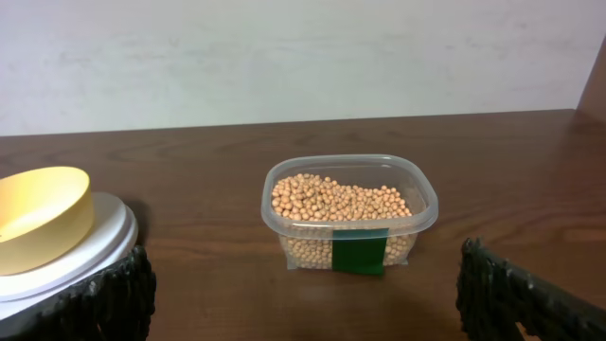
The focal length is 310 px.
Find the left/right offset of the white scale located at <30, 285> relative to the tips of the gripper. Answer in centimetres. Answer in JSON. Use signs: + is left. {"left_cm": 23.3}
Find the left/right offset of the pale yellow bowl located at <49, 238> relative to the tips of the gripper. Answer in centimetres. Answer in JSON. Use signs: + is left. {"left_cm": 21.4}
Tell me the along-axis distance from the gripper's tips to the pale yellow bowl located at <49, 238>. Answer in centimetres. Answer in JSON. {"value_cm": 13.7}
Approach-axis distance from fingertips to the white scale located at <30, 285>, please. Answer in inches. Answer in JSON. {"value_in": 4.8}
